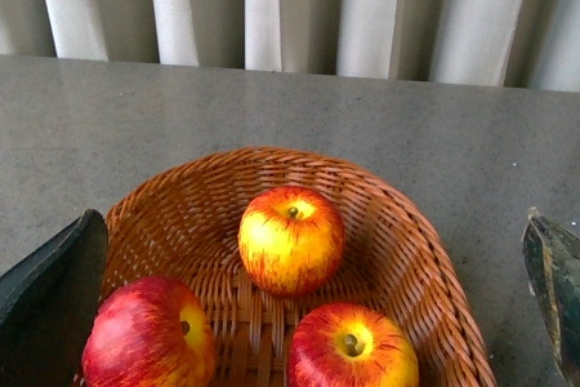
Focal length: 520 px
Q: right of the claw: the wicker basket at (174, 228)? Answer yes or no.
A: no
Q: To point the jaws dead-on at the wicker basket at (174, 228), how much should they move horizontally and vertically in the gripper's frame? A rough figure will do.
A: left 8 cm; down 20 cm
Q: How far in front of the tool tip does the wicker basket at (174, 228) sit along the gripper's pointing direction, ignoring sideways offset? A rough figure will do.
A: 23 cm
